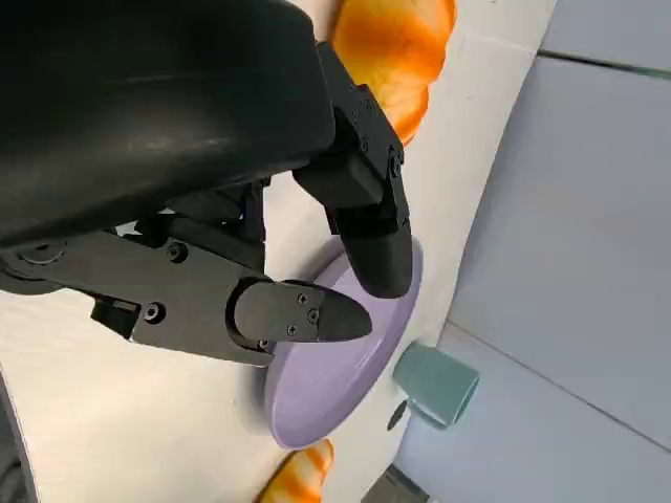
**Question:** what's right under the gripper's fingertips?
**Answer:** a light purple plate

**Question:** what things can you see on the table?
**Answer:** two bread-like items, a plate, a mug

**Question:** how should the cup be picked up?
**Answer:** grip it gently around the sides or by the handle so it doesn't slip or tip over.

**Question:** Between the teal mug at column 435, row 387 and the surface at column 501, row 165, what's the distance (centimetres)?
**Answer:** Approximately 28.8cm.

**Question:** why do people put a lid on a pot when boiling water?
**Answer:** it traps the heat so the water boils faster.

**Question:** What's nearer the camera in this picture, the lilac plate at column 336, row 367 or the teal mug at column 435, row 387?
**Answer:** The lilac plate.

